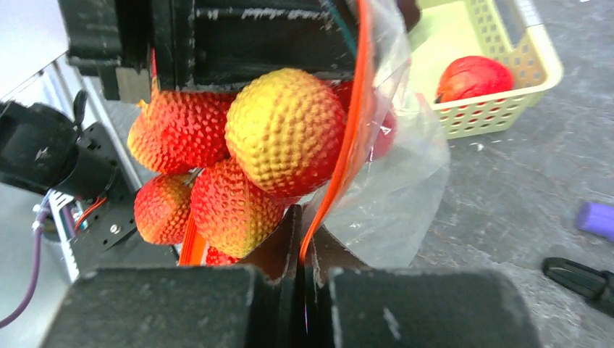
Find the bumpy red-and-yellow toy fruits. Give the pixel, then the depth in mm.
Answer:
(286, 130), 90 mm

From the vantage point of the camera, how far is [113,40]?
2.69 inches

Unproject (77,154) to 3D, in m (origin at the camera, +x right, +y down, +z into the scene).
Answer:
(-0.269, -0.025, 0.365)

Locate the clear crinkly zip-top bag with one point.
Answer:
(405, 181)

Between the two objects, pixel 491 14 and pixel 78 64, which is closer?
pixel 78 64

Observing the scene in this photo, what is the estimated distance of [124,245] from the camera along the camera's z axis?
1.246ft

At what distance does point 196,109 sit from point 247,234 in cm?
4.8

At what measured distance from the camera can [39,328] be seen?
1.200 feet

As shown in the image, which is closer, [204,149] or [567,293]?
[204,149]

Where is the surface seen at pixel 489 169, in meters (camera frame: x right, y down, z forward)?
(0.185, -0.006, 0.314)

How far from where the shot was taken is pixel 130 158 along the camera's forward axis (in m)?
0.435

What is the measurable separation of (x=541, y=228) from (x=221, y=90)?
31.2 centimetres

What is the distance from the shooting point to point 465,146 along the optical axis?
32.8 cm

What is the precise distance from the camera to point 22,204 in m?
0.448

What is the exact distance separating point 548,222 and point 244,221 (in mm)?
299

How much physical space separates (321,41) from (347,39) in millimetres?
11

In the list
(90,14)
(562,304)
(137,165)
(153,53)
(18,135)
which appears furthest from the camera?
(137,165)

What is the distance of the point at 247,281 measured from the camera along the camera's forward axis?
0.033 meters

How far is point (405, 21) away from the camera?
1.144 ft
